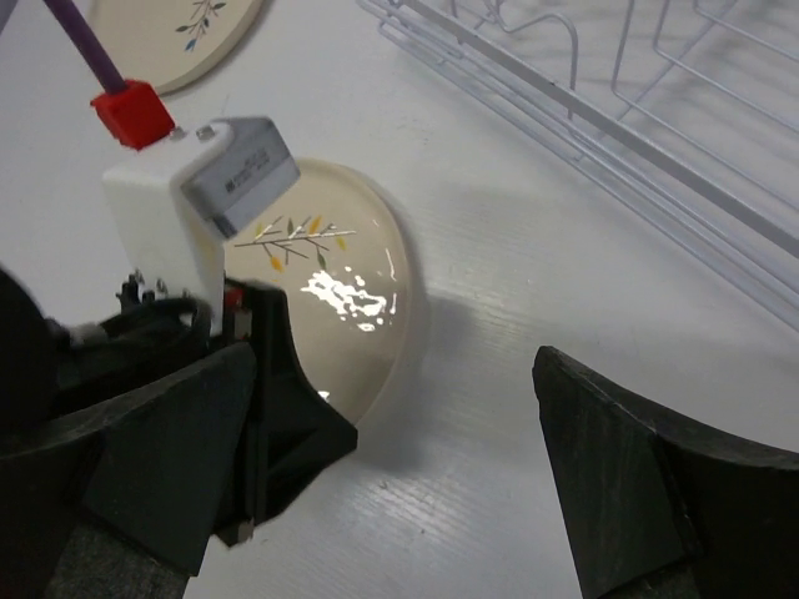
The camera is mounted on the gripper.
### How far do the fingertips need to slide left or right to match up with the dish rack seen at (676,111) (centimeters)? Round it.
Right by 15 centimeters

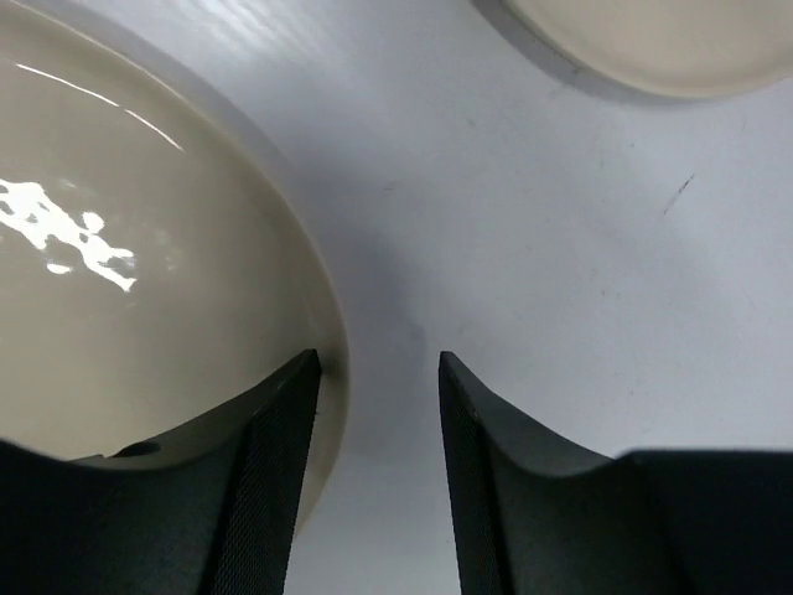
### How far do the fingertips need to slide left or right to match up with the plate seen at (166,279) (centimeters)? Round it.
Left by 6 centimeters

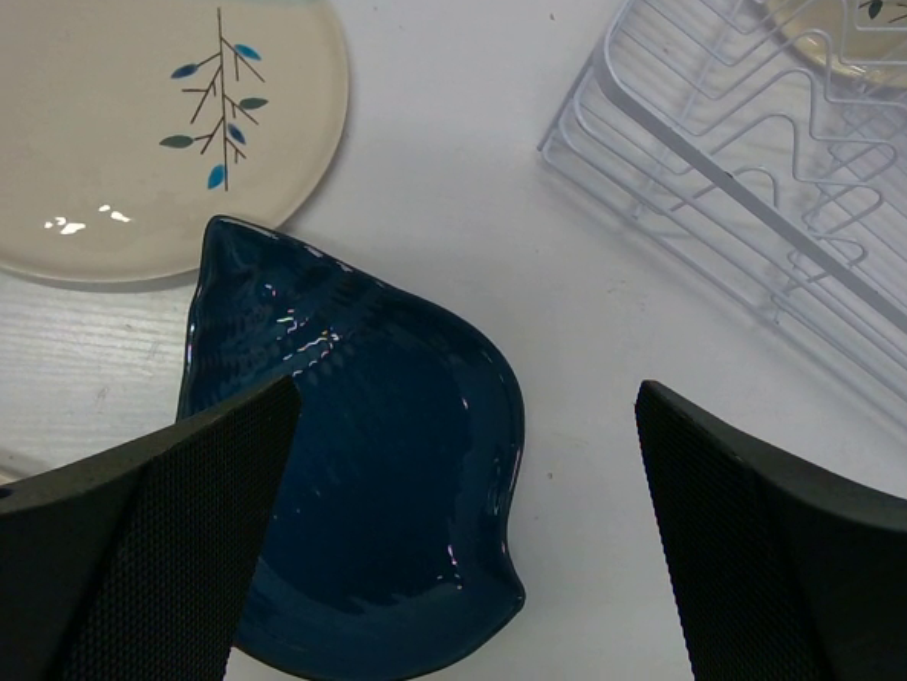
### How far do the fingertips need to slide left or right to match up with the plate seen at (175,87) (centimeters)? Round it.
Left by 14 centimeters

